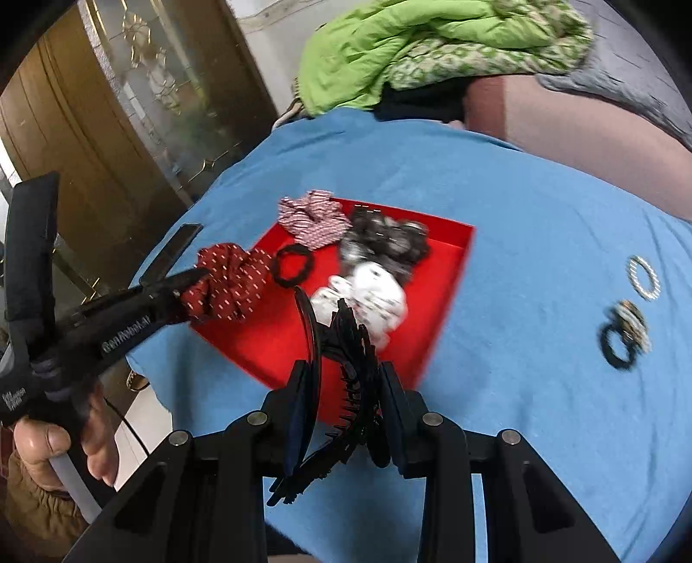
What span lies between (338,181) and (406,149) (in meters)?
0.160

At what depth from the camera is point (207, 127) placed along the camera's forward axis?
775mm

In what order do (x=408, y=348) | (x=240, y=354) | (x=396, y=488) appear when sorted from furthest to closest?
1. (x=240, y=354)
2. (x=408, y=348)
3. (x=396, y=488)

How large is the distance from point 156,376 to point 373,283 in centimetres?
30.6

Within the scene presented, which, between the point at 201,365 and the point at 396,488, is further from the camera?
the point at 201,365

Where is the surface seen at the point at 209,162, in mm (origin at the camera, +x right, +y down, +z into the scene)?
(-513, -534, 848)

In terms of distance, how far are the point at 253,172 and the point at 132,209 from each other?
53.1cm

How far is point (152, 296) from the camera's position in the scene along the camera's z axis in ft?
0.389

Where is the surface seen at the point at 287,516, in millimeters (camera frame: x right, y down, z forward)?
(-45, 179, 163)

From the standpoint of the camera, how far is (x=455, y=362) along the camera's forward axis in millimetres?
207

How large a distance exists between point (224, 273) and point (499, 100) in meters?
0.612

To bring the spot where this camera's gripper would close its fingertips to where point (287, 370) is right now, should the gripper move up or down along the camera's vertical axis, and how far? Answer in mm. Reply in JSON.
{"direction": "down", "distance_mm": 30}

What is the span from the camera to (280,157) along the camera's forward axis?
1.737ft

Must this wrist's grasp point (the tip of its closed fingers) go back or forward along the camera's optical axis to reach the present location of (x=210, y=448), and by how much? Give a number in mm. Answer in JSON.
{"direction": "back", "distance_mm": 68}

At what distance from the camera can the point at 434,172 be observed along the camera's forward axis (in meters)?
0.380

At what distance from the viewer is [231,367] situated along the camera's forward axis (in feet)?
0.840

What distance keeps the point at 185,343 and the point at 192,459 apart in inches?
11.23

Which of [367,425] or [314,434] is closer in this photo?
[367,425]

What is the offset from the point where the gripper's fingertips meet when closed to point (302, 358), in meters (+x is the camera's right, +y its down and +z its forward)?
(-0.037, 0.018, 0.112)

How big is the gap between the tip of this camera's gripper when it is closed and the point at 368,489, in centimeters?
11.4

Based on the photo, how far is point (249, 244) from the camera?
14.69 inches

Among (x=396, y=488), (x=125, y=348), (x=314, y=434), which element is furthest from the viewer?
(x=314, y=434)

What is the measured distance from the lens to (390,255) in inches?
9.62

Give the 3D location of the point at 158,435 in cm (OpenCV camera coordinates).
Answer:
(-66.6, 49.3, 70.2)

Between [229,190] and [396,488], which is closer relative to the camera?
[396,488]

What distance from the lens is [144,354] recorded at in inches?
12.46

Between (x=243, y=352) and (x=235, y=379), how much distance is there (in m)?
0.029
